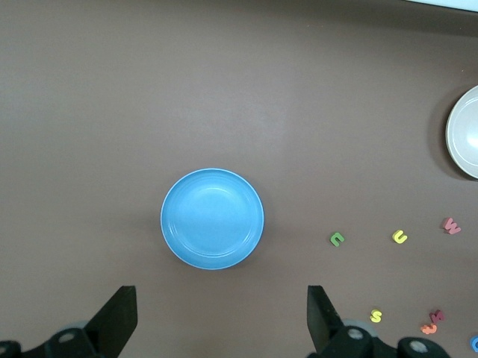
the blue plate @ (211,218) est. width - 198 mm
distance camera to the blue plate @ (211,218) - 575 mm
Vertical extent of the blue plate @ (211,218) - 16 mm
